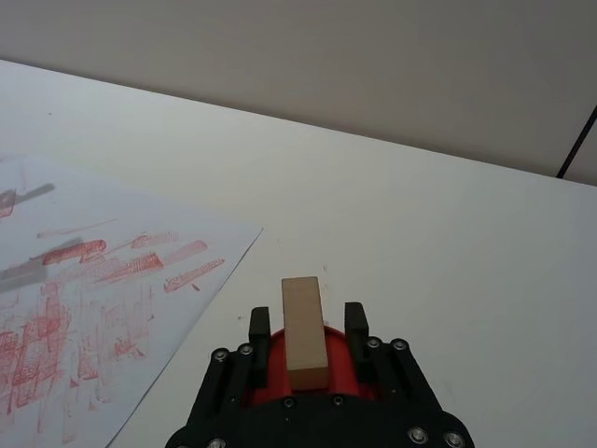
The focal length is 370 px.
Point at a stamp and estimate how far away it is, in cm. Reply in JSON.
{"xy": [304, 331], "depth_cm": 15.2}
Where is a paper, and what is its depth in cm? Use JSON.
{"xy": [112, 308], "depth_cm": 22.8}
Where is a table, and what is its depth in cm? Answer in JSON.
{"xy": [447, 243], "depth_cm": 26.6}
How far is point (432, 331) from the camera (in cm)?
21.8
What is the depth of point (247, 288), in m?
0.243
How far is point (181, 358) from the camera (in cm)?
20.5
